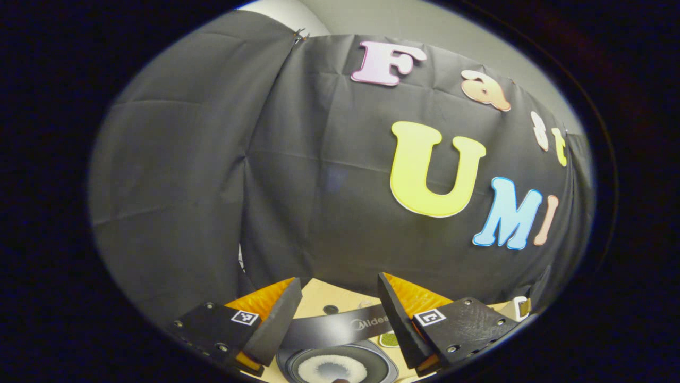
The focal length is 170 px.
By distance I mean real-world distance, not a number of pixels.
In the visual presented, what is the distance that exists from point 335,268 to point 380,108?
687 millimetres

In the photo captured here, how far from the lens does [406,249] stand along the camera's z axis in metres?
0.53

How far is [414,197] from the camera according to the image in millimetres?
506

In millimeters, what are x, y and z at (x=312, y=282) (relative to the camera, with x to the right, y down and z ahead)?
(-125, 415, 633)

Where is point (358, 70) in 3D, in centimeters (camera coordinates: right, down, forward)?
(6.7, -55.6, 48.2)

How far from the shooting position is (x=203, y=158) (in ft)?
1.34

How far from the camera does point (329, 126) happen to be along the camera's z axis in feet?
1.79

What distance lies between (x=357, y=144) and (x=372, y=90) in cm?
24.9

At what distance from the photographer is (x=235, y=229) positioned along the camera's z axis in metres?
0.58

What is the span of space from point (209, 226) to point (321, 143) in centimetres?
53.8

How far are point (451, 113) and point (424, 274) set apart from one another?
0.67 metres

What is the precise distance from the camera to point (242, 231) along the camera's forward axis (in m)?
0.66

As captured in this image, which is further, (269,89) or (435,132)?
(269,89)

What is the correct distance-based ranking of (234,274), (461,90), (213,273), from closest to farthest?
(461,90)
(213,273)
(234,274)

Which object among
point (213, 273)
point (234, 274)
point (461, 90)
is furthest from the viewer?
point (234, 274)

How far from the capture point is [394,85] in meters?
0.47

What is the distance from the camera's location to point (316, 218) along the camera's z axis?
1.979 feet

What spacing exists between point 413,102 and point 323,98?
32.2cm

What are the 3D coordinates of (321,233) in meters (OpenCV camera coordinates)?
(-0.073, 0.151, 0.606)

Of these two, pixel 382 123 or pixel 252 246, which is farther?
pixel 252 246

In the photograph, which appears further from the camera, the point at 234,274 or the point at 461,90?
the point at 234,274

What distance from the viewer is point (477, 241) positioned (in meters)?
0.46

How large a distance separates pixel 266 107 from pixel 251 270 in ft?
2.83
